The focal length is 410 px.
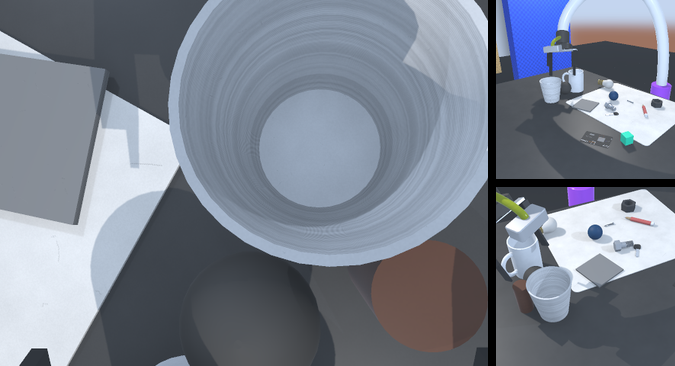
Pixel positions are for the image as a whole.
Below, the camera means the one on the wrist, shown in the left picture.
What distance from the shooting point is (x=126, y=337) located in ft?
0.661

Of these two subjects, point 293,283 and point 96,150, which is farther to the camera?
point 96,150

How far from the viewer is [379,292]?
11.8cm

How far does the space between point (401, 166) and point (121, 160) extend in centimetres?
13.3

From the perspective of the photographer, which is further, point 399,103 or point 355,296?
point 355,296

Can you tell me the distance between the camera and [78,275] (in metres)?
0.206

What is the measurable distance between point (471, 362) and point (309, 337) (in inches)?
3.35

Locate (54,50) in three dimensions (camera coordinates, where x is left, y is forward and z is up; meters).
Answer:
(0.102, 0.219, 0.072)

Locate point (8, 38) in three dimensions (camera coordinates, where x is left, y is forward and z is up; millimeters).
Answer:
(128, 222, 79)

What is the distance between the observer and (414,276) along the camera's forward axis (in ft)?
0.385

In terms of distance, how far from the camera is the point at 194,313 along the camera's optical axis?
14.7 cm

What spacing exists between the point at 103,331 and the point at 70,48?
14.9 cm

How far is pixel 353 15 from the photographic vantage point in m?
0.135

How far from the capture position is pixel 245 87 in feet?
0.518

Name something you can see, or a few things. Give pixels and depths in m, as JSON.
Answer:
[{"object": "cup", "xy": [333, 122], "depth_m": 0.190}, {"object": "tile", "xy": [47, 135], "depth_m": 0.209}, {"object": "cylinder", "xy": [425, 296], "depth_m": 0.116}]

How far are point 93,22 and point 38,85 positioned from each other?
0.044m

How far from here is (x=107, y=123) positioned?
209 millimetres

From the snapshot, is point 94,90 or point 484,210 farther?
point 94,90
